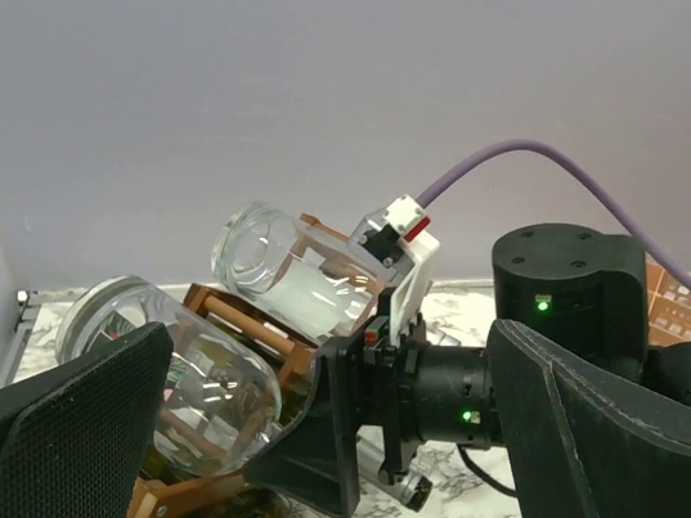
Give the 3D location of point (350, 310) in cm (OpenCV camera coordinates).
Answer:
(0.5, 4.5, 48.7)

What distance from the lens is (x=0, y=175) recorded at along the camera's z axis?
699 mm

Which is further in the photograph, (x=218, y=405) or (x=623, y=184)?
(x=623, y=184)

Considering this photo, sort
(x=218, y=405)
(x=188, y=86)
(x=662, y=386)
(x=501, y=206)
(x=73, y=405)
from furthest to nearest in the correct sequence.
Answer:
(x=501, y=206) > (x=188, y=86) > (x=218, y=405) > (x=662, y=386) > (x=73, y=405)

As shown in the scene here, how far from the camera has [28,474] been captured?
83 millimetres

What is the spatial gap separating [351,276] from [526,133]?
433 mm

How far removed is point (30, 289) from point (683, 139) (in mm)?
1001

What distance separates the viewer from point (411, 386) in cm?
30.7

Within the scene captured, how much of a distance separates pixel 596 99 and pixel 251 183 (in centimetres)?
49.4

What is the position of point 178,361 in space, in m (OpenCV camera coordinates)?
(-0.113, 0.070, 0.379)

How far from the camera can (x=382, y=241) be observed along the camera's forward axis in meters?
0.31

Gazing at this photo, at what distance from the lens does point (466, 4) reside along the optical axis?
26.10 inches

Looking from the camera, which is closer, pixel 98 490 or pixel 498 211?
pixel 98 490

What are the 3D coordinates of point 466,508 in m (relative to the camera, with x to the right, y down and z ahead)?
(0.131, 0.270, 0.596)

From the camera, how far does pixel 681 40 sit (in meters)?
0.74

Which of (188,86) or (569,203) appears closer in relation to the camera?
(188,86)

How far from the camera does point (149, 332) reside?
13.5 centimetres

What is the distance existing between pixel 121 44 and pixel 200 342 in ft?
1.34

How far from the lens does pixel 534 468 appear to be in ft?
0.38

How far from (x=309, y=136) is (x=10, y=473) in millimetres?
684

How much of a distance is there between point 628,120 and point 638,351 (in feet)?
2.18

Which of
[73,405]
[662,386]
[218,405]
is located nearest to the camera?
[73,405]

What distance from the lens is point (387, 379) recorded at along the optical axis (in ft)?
0.98
